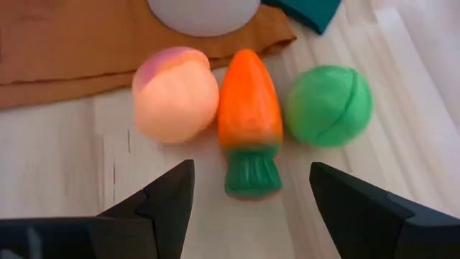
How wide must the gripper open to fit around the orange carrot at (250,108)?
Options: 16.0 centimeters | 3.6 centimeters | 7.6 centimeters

3.6 centimeters

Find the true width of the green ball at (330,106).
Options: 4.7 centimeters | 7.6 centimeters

4.7 centimeters

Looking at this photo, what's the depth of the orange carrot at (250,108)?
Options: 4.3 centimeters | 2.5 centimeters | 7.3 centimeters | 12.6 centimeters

12.6 centimeters

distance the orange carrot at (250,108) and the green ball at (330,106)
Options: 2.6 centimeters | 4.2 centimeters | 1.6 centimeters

4.2 centimeters

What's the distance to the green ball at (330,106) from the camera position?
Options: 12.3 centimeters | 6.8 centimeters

12.3 centimeters

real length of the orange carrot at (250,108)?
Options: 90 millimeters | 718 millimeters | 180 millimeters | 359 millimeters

90 millimeters

